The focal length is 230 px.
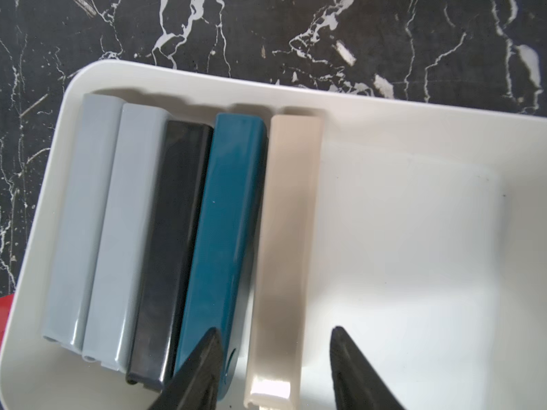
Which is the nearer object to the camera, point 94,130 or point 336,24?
point 94,130

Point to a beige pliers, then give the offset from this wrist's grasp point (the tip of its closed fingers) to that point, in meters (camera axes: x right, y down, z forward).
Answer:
(285,231), offset (0.003, -0.040, 0.015)

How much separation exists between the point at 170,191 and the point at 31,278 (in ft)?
0.299

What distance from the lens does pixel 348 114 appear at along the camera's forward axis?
120mm

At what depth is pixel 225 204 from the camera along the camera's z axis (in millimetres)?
116

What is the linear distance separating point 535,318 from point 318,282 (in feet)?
0.337

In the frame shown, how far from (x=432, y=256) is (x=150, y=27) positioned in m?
0.248

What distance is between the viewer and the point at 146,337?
118 mm

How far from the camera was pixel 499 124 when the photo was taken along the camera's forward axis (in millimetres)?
104

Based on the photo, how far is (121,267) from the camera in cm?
12.2

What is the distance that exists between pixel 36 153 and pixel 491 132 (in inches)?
11.74

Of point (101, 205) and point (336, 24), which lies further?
point (336, 24)

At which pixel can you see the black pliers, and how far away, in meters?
[171,248], 0.119 meters

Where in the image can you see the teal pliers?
[228,231]

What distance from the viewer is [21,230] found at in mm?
179

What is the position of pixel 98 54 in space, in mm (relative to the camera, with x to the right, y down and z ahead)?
(-136, -109, 182)

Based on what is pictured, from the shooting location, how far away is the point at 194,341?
113 millimetres

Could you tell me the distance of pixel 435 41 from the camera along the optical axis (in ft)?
0.484

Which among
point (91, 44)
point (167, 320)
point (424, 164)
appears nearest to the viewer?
point (167, 320)

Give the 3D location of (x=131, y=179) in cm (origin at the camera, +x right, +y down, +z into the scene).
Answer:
(-7.6, -1.3, 12.5)

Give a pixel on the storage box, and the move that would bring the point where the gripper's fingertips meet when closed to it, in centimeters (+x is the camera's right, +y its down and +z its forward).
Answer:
(491, 248), offset (12.4, -2.7, 3.6)
